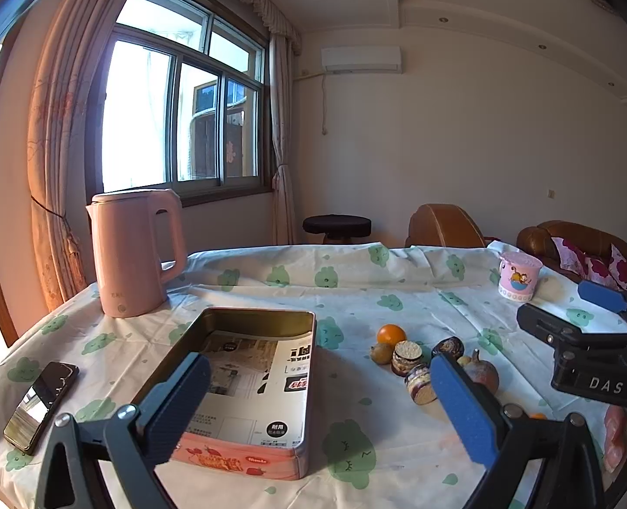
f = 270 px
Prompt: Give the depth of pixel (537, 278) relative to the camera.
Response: 40.2 cm from the camera.

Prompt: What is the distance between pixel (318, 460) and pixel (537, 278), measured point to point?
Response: Looks like 53.1 cm.

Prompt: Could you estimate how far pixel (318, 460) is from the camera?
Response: 16.4 cm or so.

